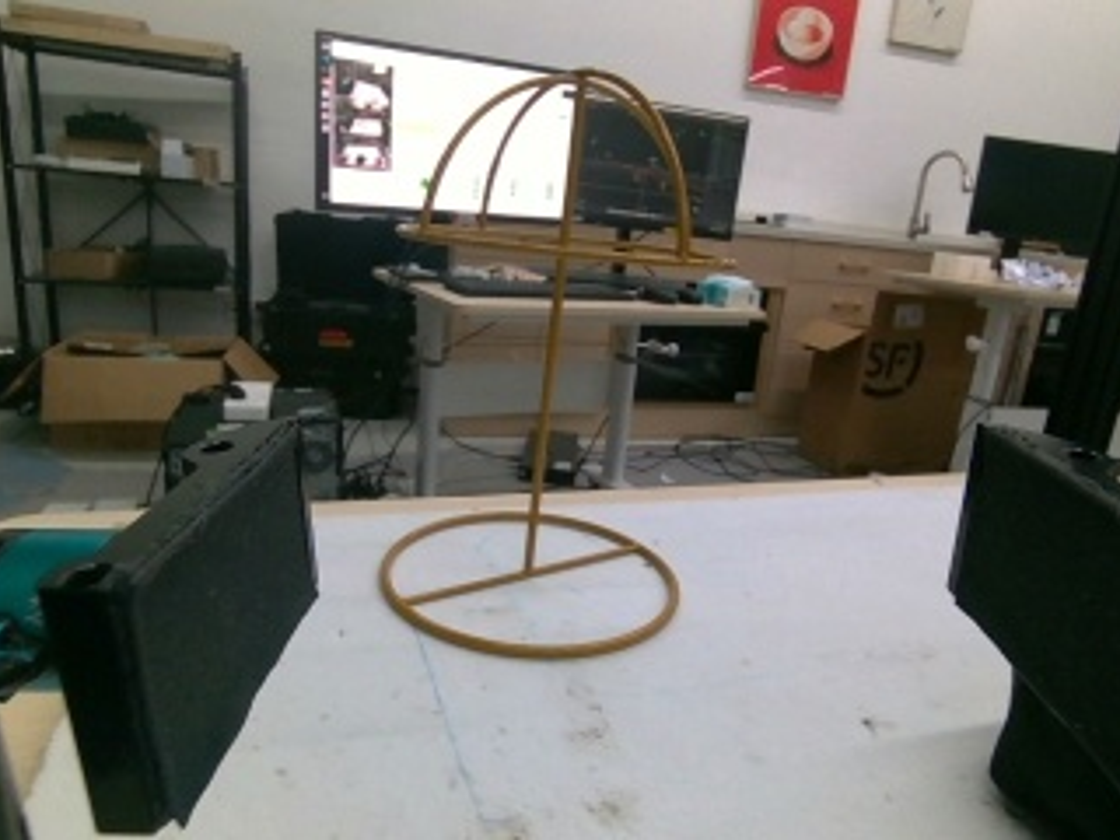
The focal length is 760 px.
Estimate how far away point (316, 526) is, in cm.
45.3
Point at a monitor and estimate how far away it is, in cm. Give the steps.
Pixel: (1044, 183)
Opposite edges: (1034, 240), (1048, 146)
Size in the image = √((1048 − 1034)² + (240 − 146)²) = 95 px
Actual size ≈ 34.0 cm
Distance from the camera = focal length × actual size / size in the image = 760 × 34.0 / 95 = 272.0 cm
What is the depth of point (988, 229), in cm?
286.8
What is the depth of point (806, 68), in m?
3.201
